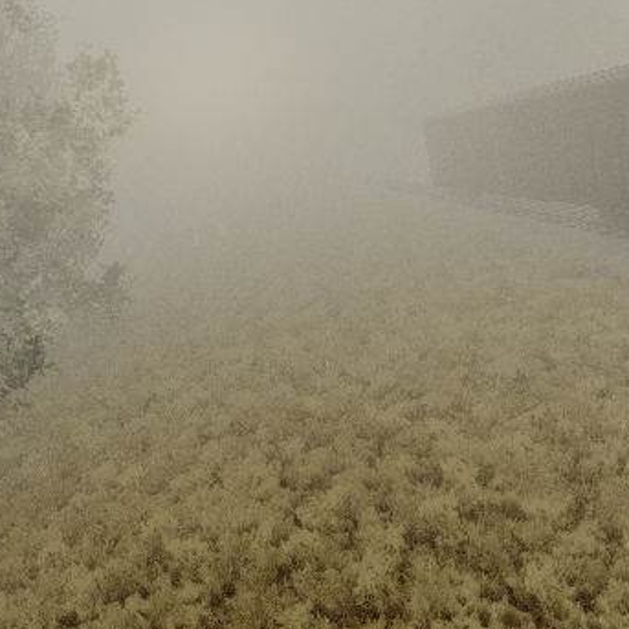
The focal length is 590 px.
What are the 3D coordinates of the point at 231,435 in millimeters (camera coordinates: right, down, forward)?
(-1885, 2652, 12921)

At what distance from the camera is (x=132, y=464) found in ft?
37.4

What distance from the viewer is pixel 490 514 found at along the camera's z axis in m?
8.94

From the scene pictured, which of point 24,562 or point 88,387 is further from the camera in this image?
point 88,387

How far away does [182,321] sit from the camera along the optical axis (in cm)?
2199

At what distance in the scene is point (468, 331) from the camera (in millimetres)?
15584

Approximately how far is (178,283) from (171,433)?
61.4 feet

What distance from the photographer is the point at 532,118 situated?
21513 mm

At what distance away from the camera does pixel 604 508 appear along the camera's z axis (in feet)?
27.9

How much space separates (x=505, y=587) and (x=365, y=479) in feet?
9.40

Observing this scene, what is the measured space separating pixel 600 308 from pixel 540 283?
136 inches

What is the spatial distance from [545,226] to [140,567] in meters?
19.8

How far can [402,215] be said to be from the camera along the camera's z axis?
34.4 metres

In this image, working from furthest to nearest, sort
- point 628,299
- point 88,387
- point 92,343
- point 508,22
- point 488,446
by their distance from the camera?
1. point 508,22
2. point 92,343
3. point 88,387
4. point 628,299
5. point 488,446

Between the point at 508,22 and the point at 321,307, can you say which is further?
the point at 508,22

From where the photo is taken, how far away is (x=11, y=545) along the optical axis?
997cm

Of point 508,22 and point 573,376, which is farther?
point 508,22

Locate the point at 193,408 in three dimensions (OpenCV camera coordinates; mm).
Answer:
(-3082, 2320, 14461)

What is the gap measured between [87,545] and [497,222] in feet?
73.3

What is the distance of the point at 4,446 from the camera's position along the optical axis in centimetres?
1441

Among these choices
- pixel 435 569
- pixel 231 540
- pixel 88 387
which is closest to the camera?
pixel 435 569
